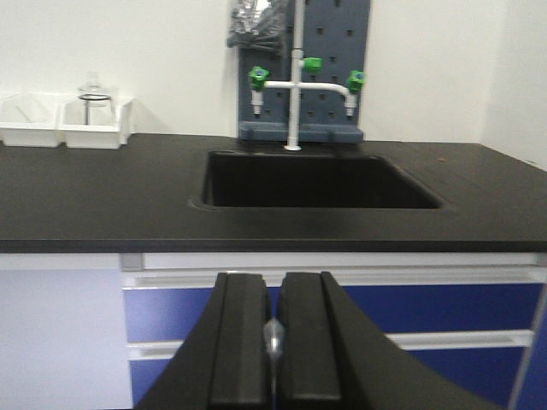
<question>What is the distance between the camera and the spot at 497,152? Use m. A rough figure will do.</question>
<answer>Roughly 1.38m</answer>
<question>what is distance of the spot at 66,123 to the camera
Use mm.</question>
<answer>Roughly 1139mm</answer>
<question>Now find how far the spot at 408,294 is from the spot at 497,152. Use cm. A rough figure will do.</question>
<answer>Roughly 83cm</answer>
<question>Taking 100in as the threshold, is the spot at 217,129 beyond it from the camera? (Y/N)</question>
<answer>N</answer>
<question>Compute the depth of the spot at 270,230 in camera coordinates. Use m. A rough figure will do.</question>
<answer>Roughly 0.74m</answer>
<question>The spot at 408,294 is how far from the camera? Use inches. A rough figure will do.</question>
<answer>Roughly 31in</answer>
